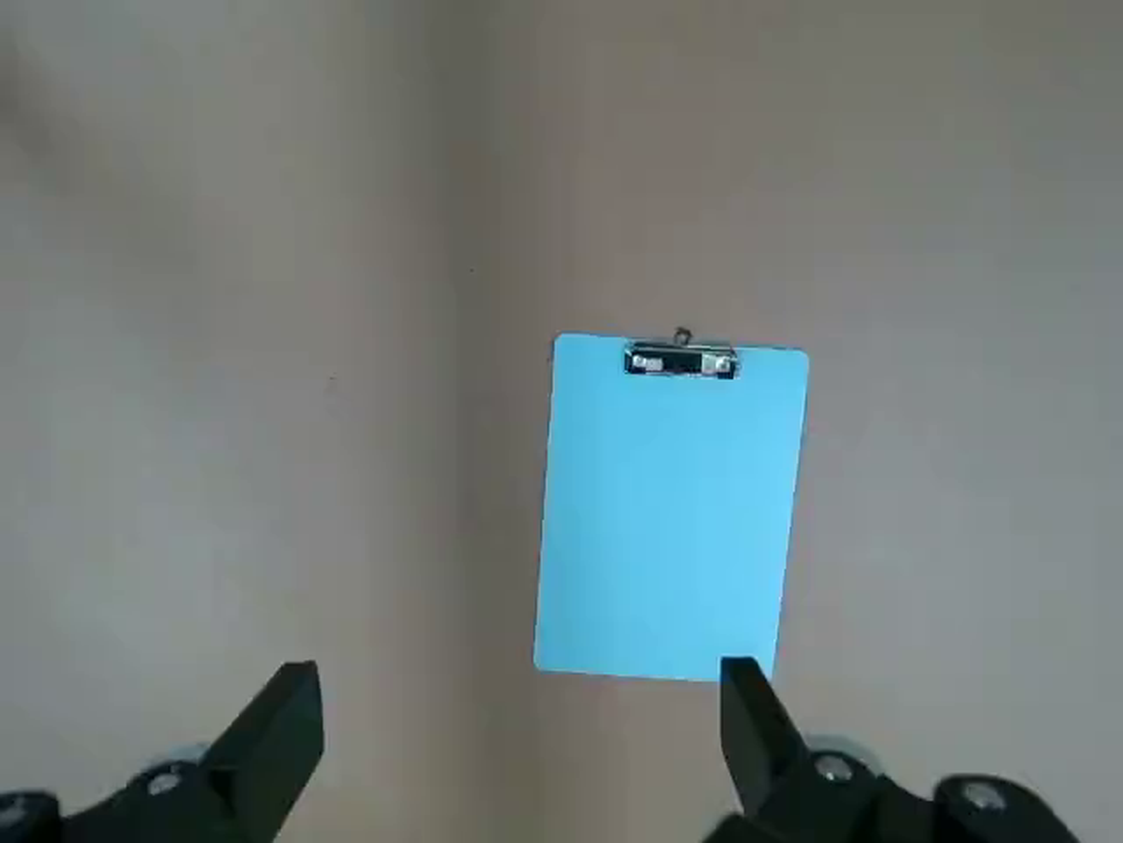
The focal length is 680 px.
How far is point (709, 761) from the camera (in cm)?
64.0
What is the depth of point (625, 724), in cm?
63.5
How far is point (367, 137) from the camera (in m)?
0.567
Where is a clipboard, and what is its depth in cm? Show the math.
Location: (676, 434)
Edges: (660, 678), (682, 330)
Apparent span = sqrt((682 - 660)^2 + (678 - 330)^2) = 349 px
True span ≈ 32.1 cm
Distance = focal length * true span / apparent span = 680 * 32.1 / 349 = 62.5 cm
